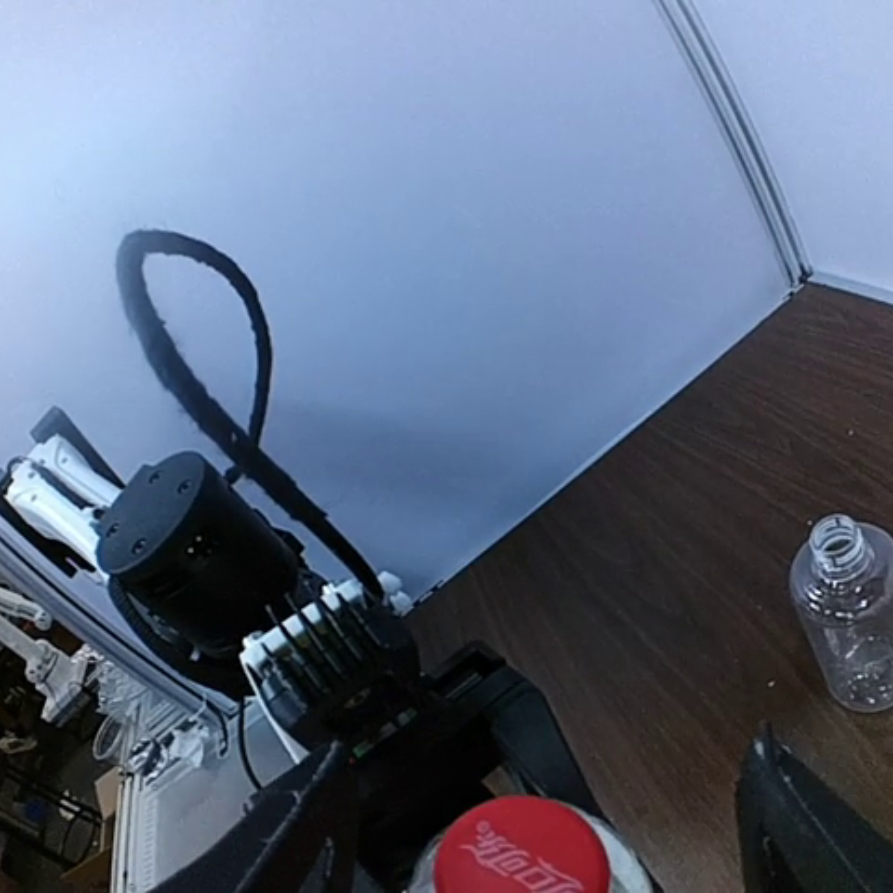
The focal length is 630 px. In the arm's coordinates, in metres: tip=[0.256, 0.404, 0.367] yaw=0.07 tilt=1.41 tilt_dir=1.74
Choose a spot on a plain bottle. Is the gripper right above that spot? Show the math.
Plain bottle: pixel (854, 616)
Going straight down, the gripper lands at: (560, 789)
Error right in the picture ≈ 0.068 m
Error up in the picture ≈ 0.151 m
Picture right, in the arm's axes = (cos(yaw), sin(yaw)) = (cos(0.07), sin(0.07)) = (0.998, 0.070)
Picture up, in the arm's axes = (-sin(yaw), cos(yaw)) = (-0.070, 0.998)
Move = error right × picture right + error up × picture up = 0.068 × (0.998, 0.070) + 0.151 × (-0.070, 0.998) = (0.057, 0.155) m
New position = tip + move = (0.256, 0.404) + (0.057, 0.155) = (0.313, 0.559) m
Length of the move = √(0.057² + 0.155²) = 0.165 m
Lined up (within 0.02 m)? 0.165 ≥ 0.02, so no
